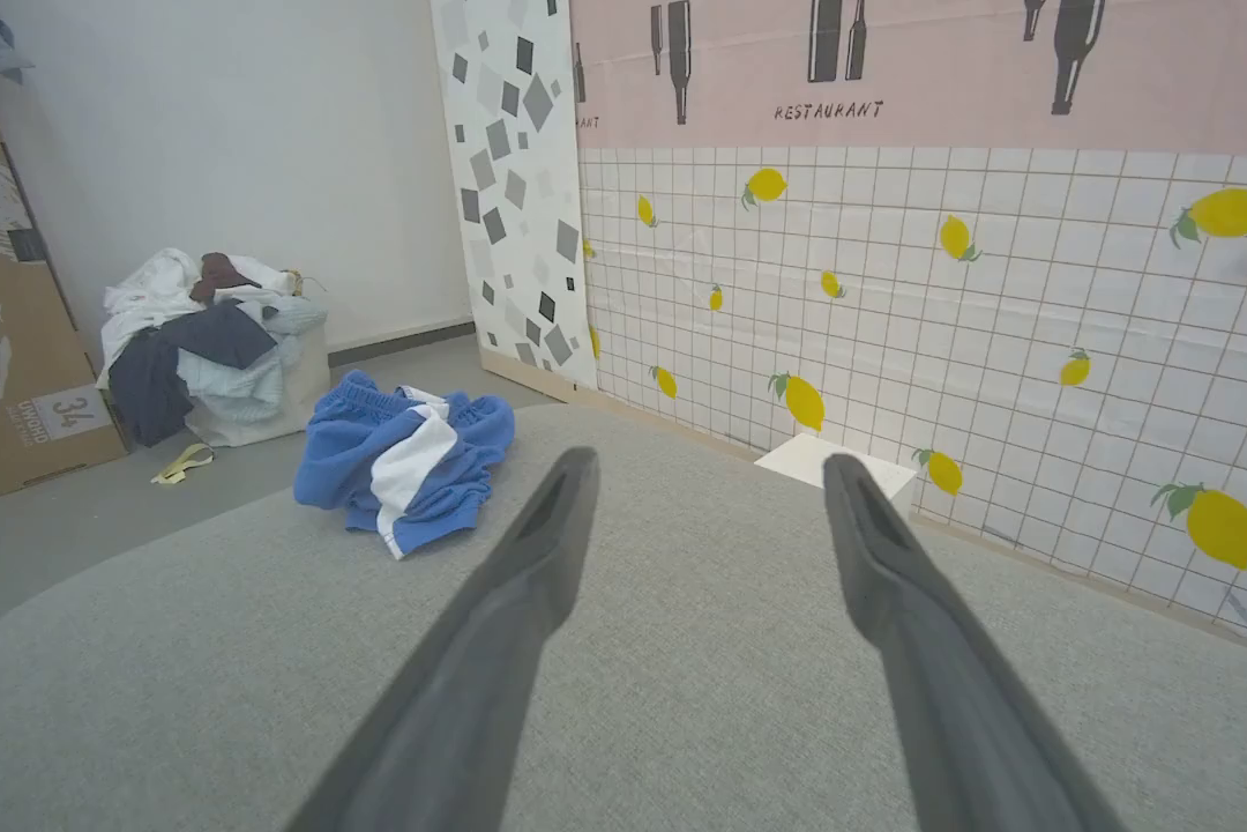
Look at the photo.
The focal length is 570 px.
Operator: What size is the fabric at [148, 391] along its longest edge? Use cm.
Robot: It's about 23.8 centimetres long.
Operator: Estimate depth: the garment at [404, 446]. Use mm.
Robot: The camera is 384 millimetres from the garment at [404, 446].
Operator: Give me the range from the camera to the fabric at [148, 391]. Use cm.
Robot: 122.2 centimetres, roughly.
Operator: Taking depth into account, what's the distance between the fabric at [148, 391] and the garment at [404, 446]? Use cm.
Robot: My estimate is 130.9 centimetres.
